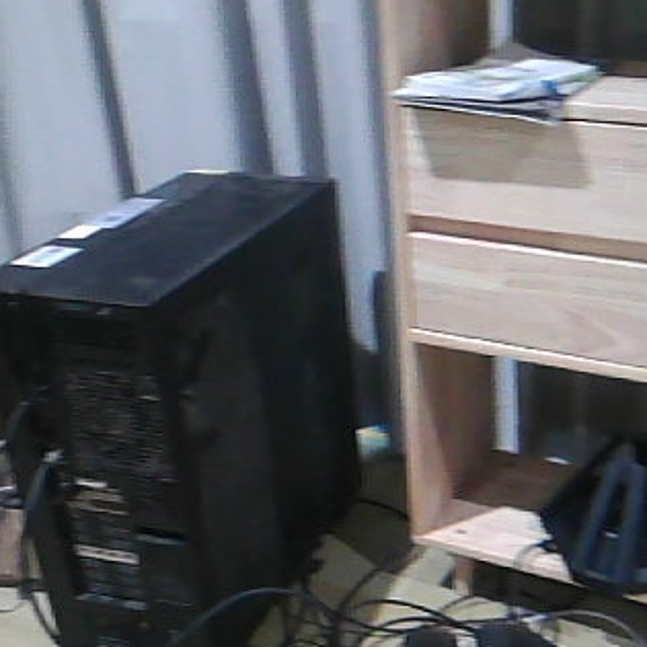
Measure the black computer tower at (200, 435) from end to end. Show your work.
Actual span ~ 64.4 cm
Edges: (136, 198), (252, 626)
Apparent span = sqrt((252 - 136)**2 + (626 - 198)**2) = 443 px
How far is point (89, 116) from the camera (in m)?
1.877
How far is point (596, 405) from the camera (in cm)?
170.9
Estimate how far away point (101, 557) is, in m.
1.356
